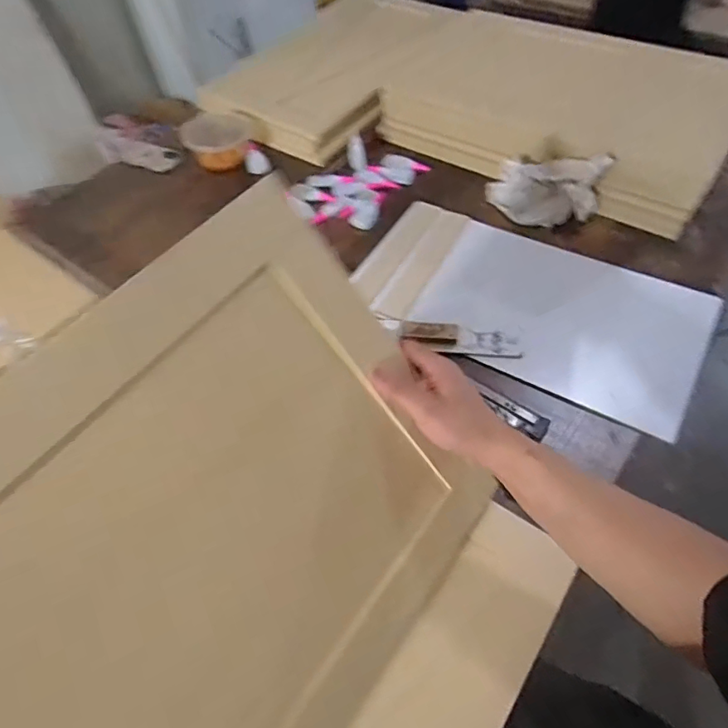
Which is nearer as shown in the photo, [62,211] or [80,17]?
[62,211]

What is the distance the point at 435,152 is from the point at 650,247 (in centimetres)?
46.9

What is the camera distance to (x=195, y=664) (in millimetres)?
536

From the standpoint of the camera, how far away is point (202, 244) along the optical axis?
379 mm

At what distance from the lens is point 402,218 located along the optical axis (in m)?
1.005

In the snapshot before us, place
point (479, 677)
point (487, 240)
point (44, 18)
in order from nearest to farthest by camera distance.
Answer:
point (479, 677) → point (487, 240) → point (44, 18)

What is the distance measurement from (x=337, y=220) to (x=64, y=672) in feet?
2.663

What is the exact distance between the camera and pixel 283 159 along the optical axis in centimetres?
111.6

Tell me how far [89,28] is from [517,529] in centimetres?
261.7

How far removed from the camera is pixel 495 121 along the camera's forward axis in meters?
1.161

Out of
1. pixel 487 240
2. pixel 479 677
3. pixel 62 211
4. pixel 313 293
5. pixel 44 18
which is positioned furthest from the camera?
pixel 44 18

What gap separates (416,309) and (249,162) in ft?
1.898

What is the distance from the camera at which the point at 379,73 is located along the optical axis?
4.358 ft

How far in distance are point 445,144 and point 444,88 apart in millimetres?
289

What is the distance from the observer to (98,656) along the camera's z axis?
0.481 m

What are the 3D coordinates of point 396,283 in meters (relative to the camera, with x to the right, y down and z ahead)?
(0.059, -0.146, 0.890)

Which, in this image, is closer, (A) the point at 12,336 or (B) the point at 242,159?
(A) the point at 12,336

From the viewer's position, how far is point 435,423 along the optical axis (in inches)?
17.77

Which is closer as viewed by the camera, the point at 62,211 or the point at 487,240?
the point at 487,240

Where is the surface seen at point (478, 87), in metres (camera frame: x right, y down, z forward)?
(0.274, -0.664, 1.184)

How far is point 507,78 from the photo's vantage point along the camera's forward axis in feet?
3.654

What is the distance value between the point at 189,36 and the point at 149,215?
4.803 feet

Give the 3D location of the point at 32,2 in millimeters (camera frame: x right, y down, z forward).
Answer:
(-1340, -1461, 1996)
